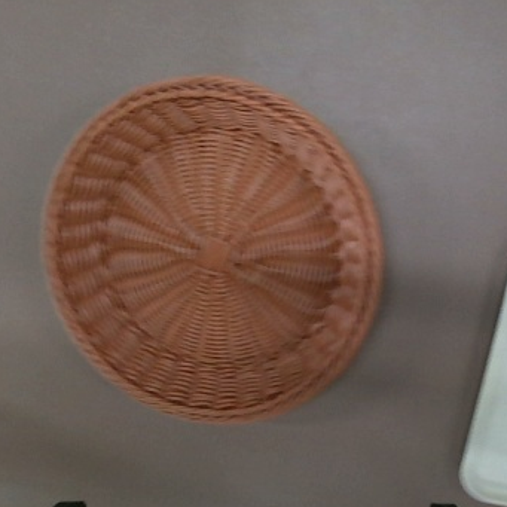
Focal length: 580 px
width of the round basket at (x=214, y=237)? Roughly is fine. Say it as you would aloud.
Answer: Twenty-nine centimetres
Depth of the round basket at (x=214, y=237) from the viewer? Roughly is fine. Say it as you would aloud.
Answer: Fifty-two centimetres
